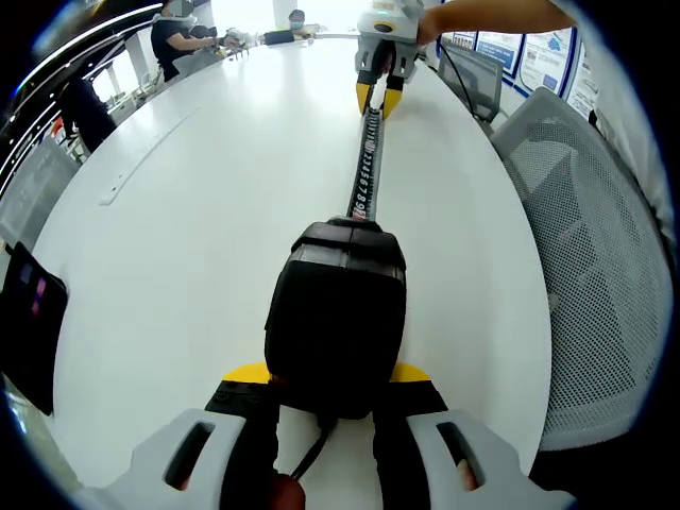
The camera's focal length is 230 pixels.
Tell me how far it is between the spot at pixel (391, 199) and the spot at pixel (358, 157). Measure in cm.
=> ~6.3 centimeters
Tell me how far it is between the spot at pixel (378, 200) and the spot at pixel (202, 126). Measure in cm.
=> ~33.9 centimeters
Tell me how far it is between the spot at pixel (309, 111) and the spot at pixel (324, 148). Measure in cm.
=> ~11.8 centimeters
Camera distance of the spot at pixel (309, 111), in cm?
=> ~29.0 centimeters
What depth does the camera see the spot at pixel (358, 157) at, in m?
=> ~0.218 meters
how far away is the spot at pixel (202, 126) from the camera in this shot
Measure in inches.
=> ~11.5 inches
